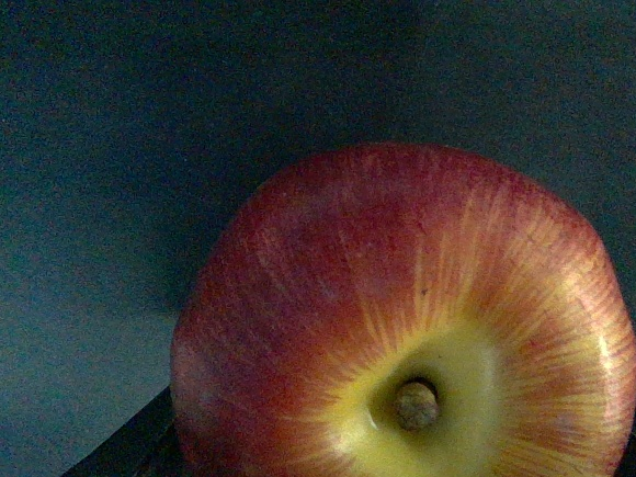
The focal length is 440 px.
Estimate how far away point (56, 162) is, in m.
0.111
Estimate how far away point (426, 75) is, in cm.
11.2
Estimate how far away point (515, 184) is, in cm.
6.3
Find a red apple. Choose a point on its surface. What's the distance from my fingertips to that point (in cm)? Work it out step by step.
Where the fingertips would meet: at (385, 366), depth ≈ 10.0 cm
Red apple: at (406, 351), depth ≈ 6.0 cm
Ahead = object depth - fingertip depth = 6.0 - 10.0 = -4.0 cm
Right of the fingertips ≈ 0.0 cm
Down from the fingertips ≈ -1.1 cm
Distance = sqrt(ahead^2 + right^2 + down^2) = sqrt((-4.0)^2 + 0.0^2 + (-1.1)^2) = 4.1 cm
